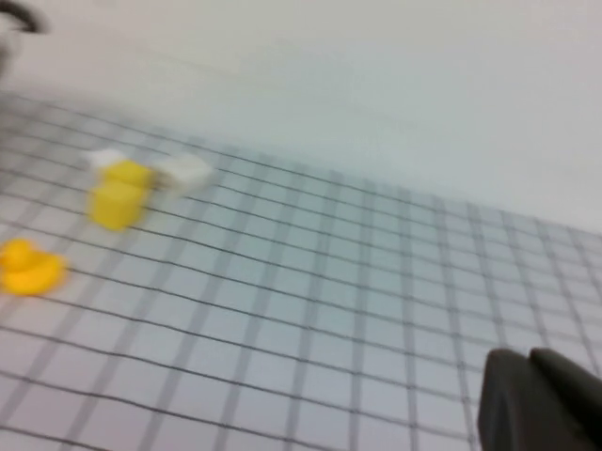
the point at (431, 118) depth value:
0.740m
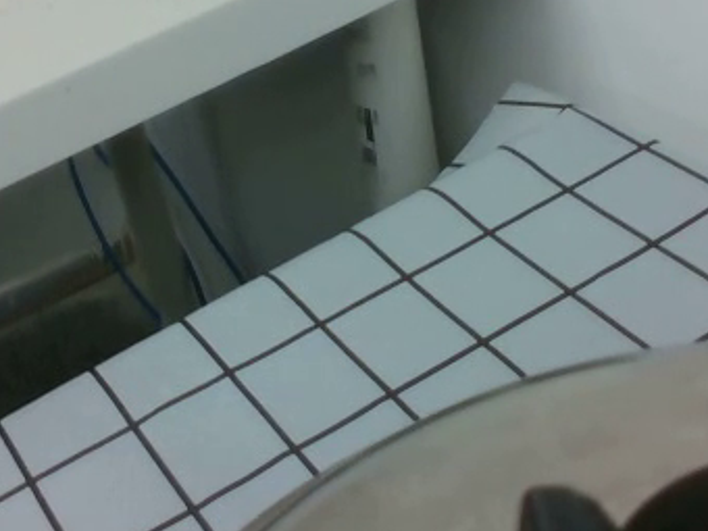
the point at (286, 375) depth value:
0.402m
